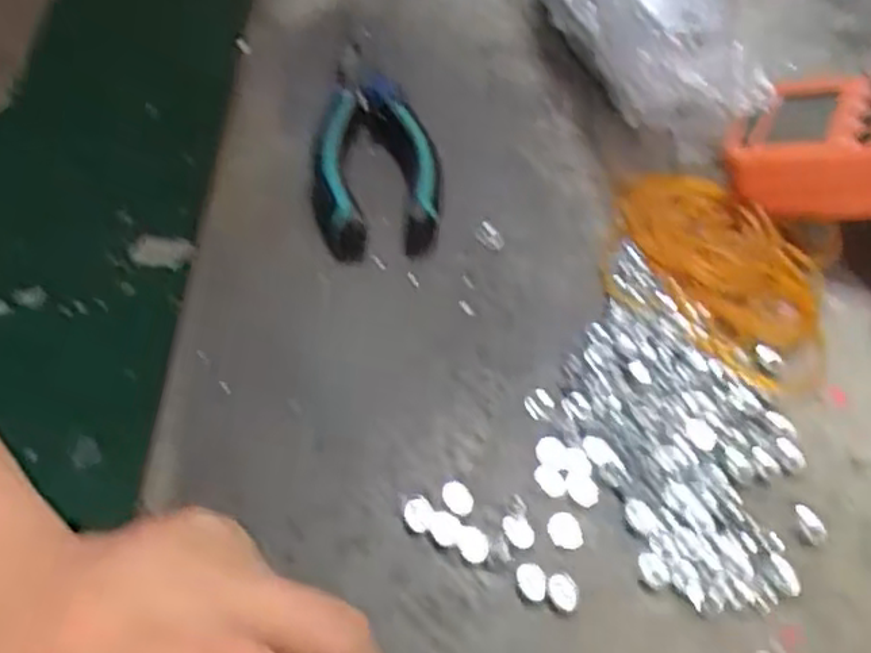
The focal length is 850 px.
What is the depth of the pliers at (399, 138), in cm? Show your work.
Opposite edges: (355, 45), (353, 262)
Actual size across the view ≈ 9.8 cm
Size in the image = sqrt((355 - 353)^2 + (262 - 45)^2) = 217 px
Depth = focal length * actual size / size in the image = 850 * 9.8 / 217 = 38.4 cm
